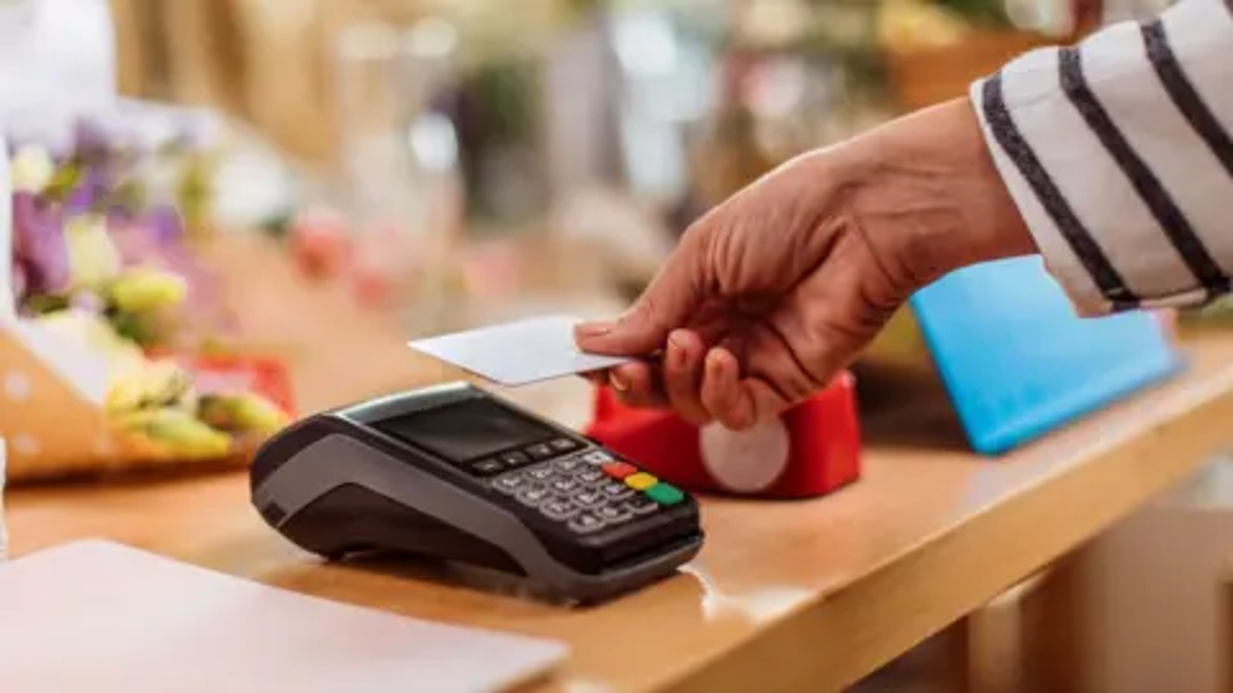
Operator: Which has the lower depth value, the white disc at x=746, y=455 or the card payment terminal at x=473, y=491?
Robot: card payment terminal
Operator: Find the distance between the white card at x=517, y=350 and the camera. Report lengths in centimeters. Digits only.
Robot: 95.5
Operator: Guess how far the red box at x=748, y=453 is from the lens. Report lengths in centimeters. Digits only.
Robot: 101.0
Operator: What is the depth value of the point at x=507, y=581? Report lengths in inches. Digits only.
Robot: 34.6
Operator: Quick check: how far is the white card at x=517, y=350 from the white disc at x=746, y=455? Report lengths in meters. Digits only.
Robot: 0.110
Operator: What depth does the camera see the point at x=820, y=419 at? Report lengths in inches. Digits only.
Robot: 39.7
